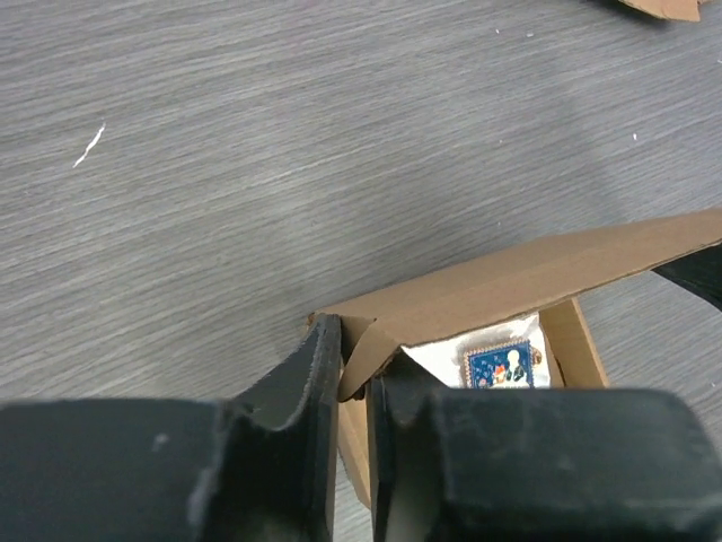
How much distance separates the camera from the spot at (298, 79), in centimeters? 23.7 cm.
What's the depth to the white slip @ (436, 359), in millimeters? 223 mm.
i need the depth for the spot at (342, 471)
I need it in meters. 0.214 m.
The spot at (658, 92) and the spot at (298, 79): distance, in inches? 9.1 in.
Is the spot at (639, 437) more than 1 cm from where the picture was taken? Yes.
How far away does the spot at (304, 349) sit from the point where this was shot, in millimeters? 109 mm.
